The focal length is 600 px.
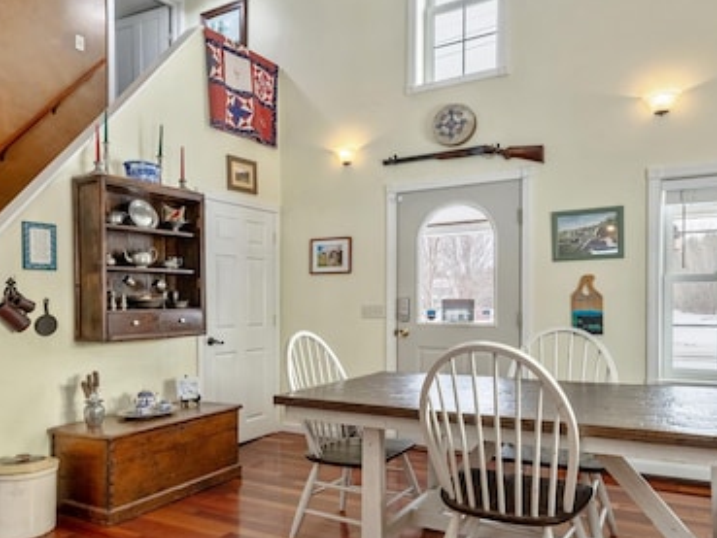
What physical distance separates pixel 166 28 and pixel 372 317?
12.8 ft

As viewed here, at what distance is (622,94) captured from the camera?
13.5 feet

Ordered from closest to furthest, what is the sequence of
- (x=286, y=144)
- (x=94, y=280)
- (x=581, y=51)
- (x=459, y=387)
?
(x=459, y=387), (x=94, y=280), (x=581, y=51), (x=286, y=144)

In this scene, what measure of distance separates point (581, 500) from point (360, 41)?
13.7 ft

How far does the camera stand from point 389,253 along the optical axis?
489 cm

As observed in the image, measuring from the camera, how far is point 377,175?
16.4ft

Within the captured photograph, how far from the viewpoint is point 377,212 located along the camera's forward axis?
16.3ft

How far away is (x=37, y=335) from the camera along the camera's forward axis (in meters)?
3.26

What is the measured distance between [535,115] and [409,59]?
1.16 metres

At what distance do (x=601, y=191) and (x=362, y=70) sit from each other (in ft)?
7.20

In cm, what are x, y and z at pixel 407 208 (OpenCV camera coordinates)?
(38, -48, 486)

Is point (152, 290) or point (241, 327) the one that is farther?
point (241, 327)

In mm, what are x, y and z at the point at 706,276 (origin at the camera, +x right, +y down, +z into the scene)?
(2188, 51, 3883)

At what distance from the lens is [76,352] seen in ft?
11.5

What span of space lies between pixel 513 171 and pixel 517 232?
44cm

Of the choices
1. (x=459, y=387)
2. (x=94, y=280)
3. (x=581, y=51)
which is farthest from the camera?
(x=581, y=51)

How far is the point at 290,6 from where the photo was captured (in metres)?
5.53

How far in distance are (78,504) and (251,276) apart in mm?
2336

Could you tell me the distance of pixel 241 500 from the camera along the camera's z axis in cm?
343

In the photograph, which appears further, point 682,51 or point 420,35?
point 420,35

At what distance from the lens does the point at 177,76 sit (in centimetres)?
437

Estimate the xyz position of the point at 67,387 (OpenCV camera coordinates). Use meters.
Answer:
(-1.69, 0.69, 3.43)
